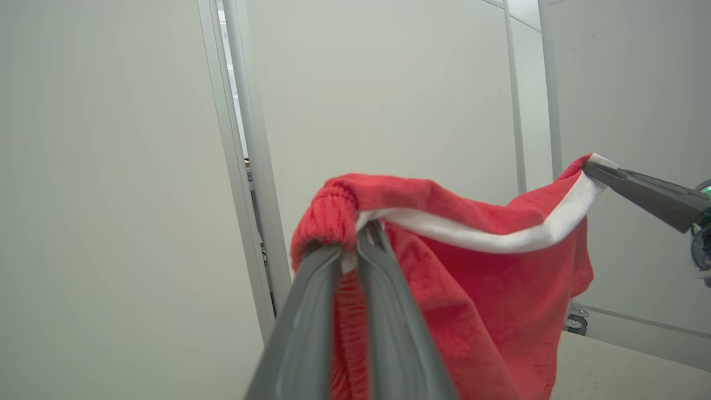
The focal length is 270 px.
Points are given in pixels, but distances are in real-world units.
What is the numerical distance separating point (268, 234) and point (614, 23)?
3.398 ft

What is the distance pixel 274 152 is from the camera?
19.67 inches

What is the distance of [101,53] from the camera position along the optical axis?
0.357m

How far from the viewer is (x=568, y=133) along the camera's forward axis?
822mm

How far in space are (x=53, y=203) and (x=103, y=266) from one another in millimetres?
102

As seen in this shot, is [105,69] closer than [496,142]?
Yes

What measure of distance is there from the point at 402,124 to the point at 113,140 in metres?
0.566

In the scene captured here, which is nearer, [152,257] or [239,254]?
[152,257]

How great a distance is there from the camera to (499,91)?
93.8cm

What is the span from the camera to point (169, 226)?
1.336ft

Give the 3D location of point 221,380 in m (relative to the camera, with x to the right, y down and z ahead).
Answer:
(-0.221, 0.313, 0.442)

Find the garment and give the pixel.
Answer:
(471, 289)

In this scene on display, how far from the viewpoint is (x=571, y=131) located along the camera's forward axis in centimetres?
81.6

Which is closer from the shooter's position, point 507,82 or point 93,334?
point 93,334

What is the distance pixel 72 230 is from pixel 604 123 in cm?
120.2

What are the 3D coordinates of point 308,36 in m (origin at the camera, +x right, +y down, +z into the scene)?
(-0.090, -0.306, 0.526)

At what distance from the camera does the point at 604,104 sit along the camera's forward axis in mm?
749

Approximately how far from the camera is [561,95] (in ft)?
2.671
